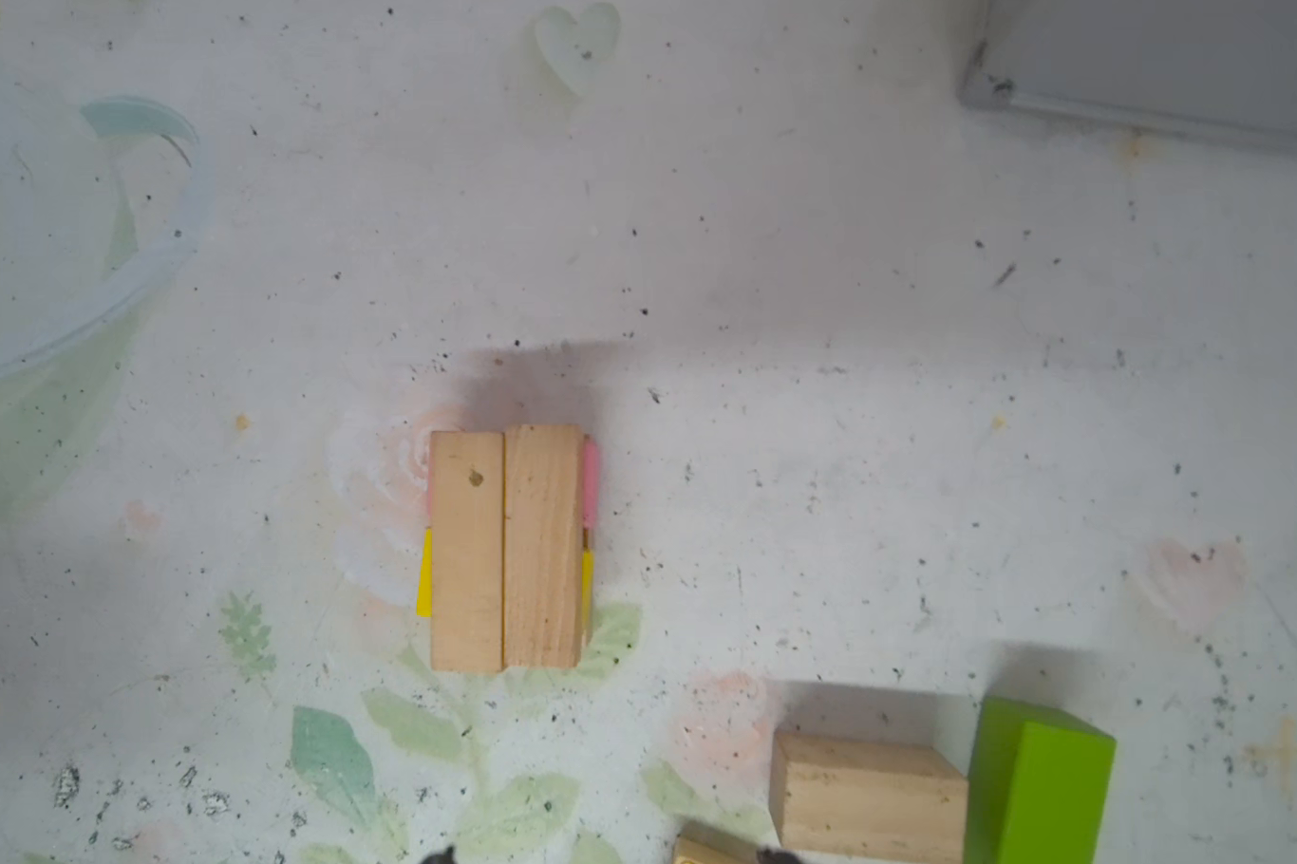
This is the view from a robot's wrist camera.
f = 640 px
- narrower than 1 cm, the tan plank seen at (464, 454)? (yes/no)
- no
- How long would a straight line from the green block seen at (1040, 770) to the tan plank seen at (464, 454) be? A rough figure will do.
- 21 cm
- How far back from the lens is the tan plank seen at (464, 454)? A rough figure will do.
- 21 cm
